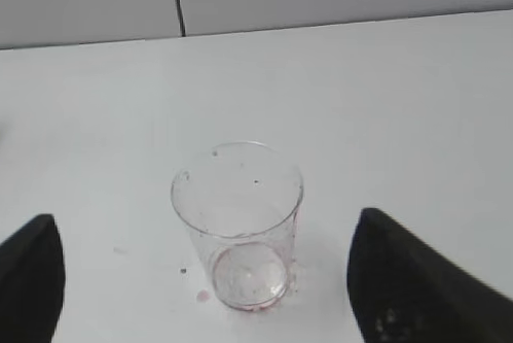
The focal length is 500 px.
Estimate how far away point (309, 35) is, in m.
0.522
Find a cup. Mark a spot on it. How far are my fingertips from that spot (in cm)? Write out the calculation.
Where the fingertips would meet: pixel (208, 255), depth ≈ 12.1 cm
Cup: pixel (237, 225), depth ≈ 36.2 cm
Forward = object depth - fingertip depth = 36.2 - 12.1 = 24.1 cm
Right of the fingertips ≈ 1.9 cm
Down from the fingertips ≈ 2.9 cm
Distance = √(forward² + right² + down²) = √(24.1² + 1.9² + 2.9²) = 24.3 cm
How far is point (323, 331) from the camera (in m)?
0.303
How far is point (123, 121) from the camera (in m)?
0.464
